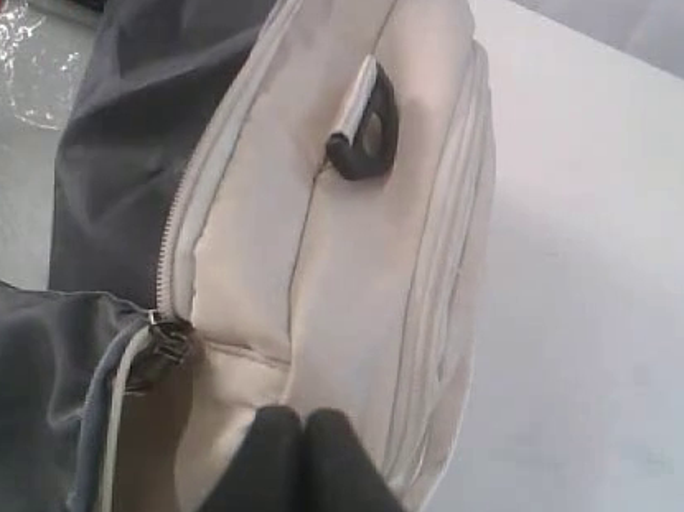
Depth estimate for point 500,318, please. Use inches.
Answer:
I'd estimate 18.8 inches.
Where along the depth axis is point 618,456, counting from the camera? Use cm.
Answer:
Estimated at 44.2 centimetres.
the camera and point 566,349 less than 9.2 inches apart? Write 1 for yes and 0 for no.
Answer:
0
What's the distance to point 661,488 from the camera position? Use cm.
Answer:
43.6 centimetres, roughly.
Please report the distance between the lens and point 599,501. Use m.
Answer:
Approximately 0.422 metres.
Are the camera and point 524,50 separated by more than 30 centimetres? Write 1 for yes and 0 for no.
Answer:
1
